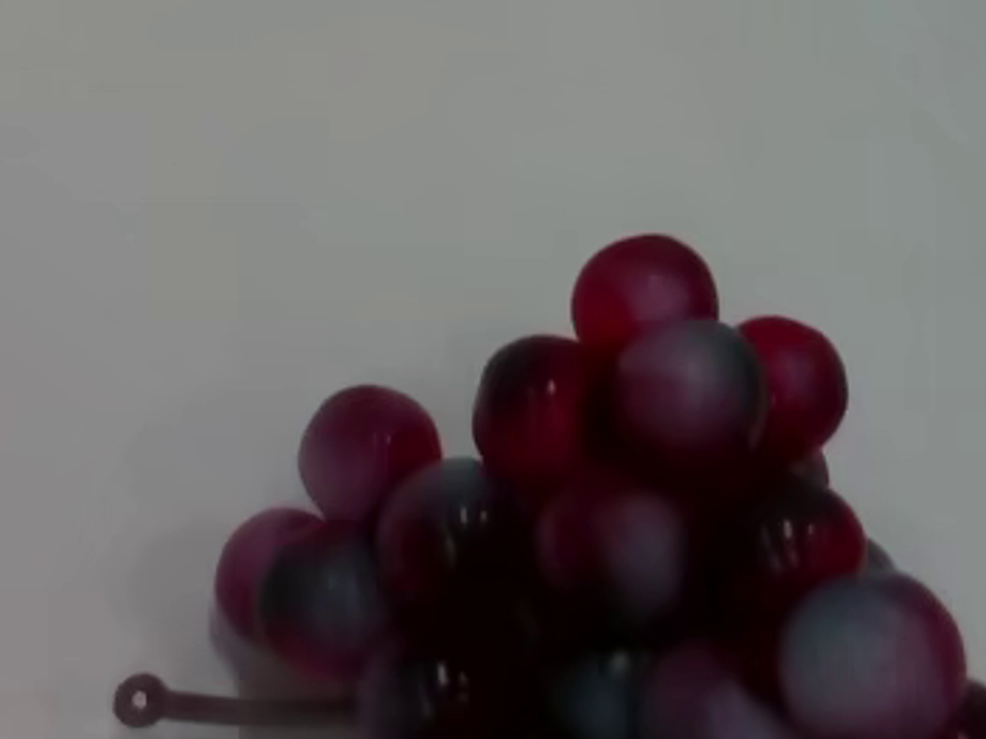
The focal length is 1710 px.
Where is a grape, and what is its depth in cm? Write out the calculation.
Location: (866, 650)
Endpoints: (779, 665), (964, 665)
Size in pixels = 964 − 779 = 185 px
Real size ≈ 1.8 cm
Depth = focal length × real size / size in pixels = 1710 × 1.8 / 185 = 16.6 cm
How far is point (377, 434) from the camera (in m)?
0.21
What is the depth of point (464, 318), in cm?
26.1
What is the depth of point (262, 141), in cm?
28.1
